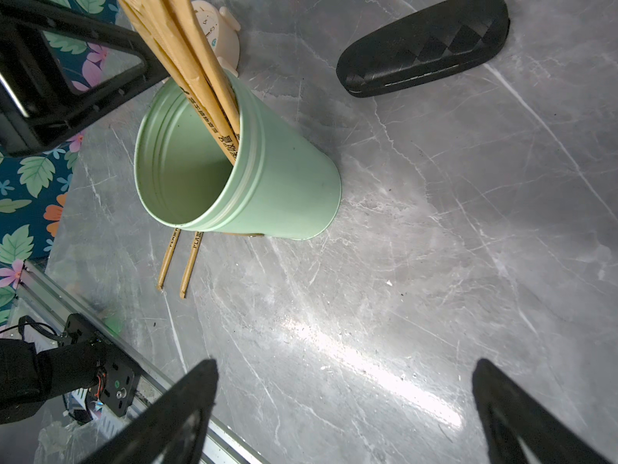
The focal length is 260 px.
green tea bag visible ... no
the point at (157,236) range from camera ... 43.5 cm
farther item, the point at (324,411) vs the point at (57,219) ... the point at (57,219)
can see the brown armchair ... no
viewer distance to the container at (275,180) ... 19.4 cm
